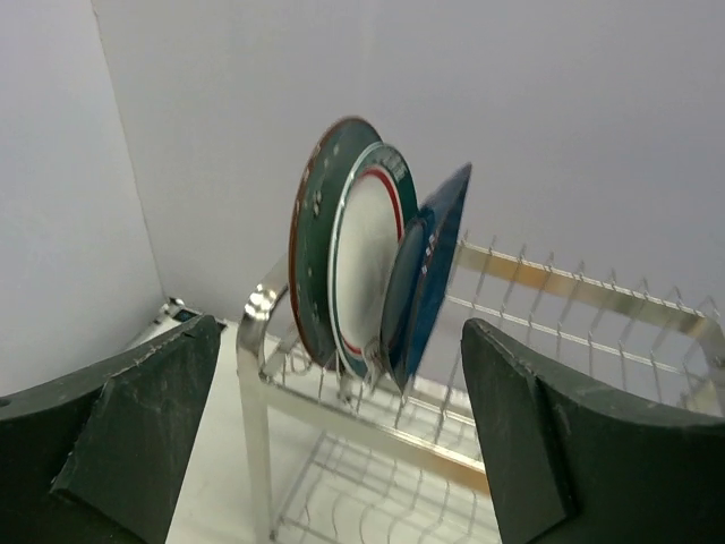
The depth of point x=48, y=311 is 665 millimetres.
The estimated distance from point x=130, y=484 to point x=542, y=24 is 525 millimetres.
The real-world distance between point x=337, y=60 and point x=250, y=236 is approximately 320 millimetres.
